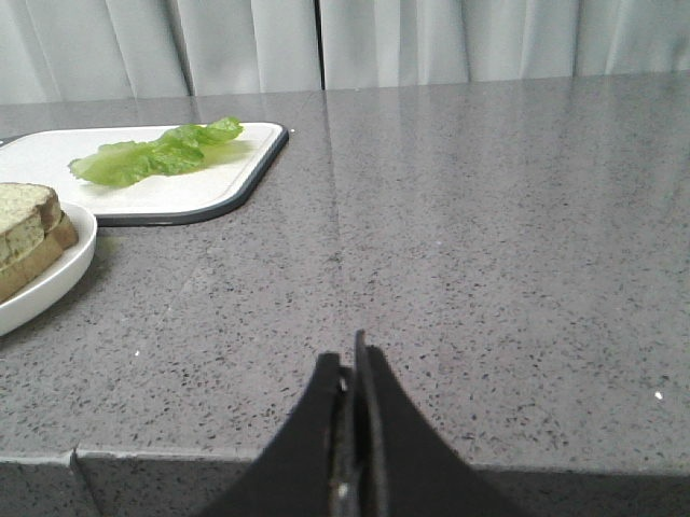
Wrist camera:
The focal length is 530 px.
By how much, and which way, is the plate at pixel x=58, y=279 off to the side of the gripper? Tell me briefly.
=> For the plate at pixel x=58, y=279: 6.1 inches to the left.
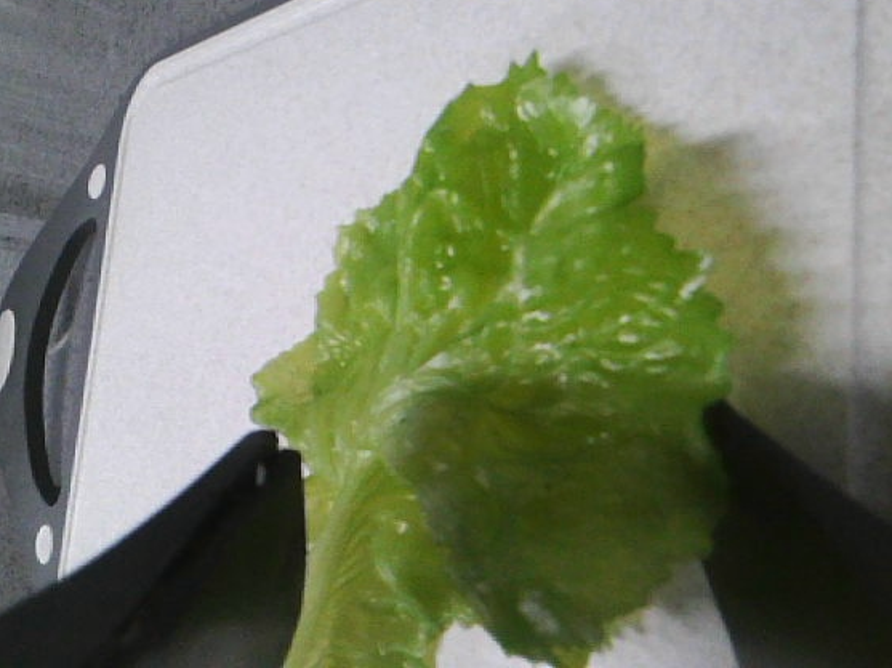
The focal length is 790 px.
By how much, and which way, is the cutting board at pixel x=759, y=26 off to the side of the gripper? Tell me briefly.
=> For the cutting board: 1.8 inches to the right.
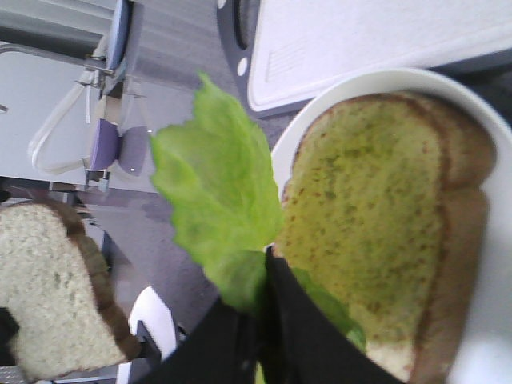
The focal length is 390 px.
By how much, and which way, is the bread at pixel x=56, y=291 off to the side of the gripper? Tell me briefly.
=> For the bread at pixel x=56, y=291: 5.9 inches to the left.
